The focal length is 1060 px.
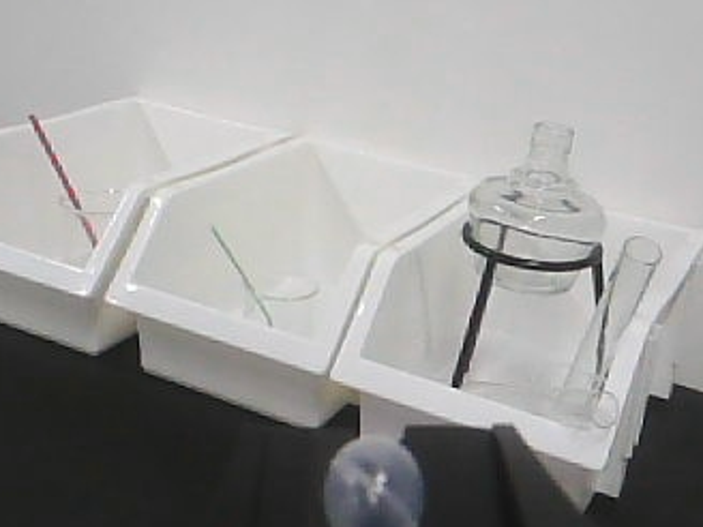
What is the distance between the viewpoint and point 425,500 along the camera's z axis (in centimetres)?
10.4

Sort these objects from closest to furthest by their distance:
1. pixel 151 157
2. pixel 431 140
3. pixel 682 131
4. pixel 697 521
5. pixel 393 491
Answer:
pixel 393 491, pixel 697 521, pixel 682 131, pixel 431 140, pixel 151 157

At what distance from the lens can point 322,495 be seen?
0.333 ft

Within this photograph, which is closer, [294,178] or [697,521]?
[697,521]

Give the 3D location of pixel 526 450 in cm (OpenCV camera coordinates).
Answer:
(1.9, 2.0, 11.5)

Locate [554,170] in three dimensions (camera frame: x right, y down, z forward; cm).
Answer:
(11.3, -5.2, 58.5)

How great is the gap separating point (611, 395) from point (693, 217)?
21.4 centimetres

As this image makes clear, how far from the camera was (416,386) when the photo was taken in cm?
56.0

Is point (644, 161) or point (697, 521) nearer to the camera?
point (697, 521)

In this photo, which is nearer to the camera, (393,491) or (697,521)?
(393,491)

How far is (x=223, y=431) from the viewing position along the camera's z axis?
0.621 meters

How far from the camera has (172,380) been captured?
669 mm

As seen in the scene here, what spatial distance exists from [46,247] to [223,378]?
0.213m

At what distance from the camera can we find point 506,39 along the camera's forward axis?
0.715 m

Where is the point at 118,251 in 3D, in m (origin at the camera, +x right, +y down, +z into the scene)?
(-0.144, -0.007, 0.658)

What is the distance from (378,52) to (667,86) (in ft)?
0.685

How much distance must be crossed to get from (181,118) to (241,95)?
0.057m

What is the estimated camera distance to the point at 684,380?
0.727 metres

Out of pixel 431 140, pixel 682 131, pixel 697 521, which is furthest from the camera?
pixel 431 140

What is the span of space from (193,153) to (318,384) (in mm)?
307

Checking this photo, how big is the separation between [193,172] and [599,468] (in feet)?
1.098

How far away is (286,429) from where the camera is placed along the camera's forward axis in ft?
2.088

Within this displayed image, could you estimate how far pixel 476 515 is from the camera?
103mm
